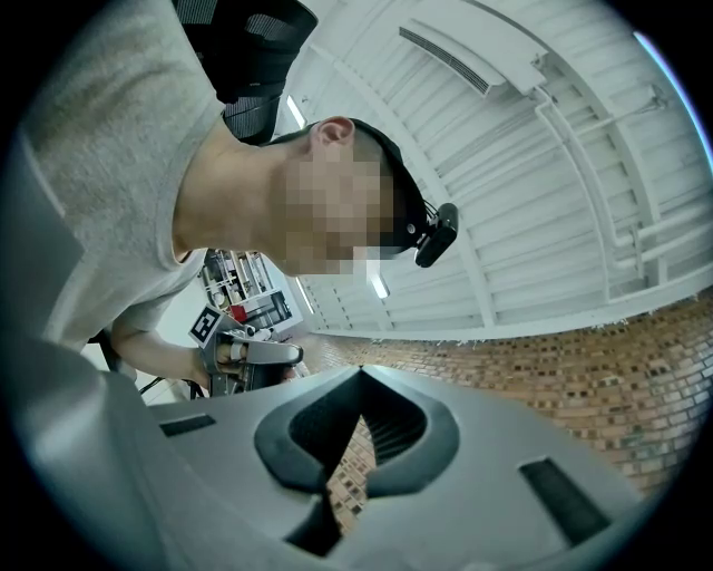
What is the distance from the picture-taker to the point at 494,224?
1306 millimetres

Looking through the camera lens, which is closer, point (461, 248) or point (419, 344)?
point (461, 248)

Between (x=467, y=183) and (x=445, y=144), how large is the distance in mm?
473

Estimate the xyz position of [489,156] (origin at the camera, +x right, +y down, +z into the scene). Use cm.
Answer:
(120.1, -115.7, 107.7)

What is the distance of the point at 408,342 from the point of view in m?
2.035

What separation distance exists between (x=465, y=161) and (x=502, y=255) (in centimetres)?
99.8

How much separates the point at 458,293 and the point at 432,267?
45.4 centimetres

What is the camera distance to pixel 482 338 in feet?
4.353

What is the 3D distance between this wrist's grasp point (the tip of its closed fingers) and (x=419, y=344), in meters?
2.023

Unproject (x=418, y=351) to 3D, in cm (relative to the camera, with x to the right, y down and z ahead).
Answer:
(66.4, 75.2, 171.7)

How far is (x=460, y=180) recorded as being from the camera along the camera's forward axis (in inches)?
54.10

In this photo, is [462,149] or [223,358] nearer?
[223,358]

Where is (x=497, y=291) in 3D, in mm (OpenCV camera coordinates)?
(1466, 86, 1472)

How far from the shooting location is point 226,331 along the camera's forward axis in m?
0.223

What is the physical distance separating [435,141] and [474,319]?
206.6 cm

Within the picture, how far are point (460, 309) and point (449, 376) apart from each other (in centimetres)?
103.1

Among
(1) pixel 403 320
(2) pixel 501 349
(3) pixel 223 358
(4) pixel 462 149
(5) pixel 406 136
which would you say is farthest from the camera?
(1) pixel 403 320

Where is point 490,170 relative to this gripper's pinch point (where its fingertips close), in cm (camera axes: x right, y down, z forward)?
(122.5, -109.4, 102.1)

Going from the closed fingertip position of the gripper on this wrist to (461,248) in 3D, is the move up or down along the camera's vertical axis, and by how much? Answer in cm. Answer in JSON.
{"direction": "up", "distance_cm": 41.3}

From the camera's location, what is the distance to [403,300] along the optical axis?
2.570 m

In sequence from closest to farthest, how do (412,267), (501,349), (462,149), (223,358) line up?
(223,358)
(501,349)
(462,149)
(412,267)

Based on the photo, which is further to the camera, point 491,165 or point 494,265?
point 494,265

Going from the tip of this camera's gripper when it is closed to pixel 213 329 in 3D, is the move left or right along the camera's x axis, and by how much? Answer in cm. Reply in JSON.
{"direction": "left", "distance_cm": 21.4}

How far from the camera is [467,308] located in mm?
1811

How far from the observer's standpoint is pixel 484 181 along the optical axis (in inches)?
47.97

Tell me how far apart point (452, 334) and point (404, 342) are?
624 millimetres

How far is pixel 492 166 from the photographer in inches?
43.27
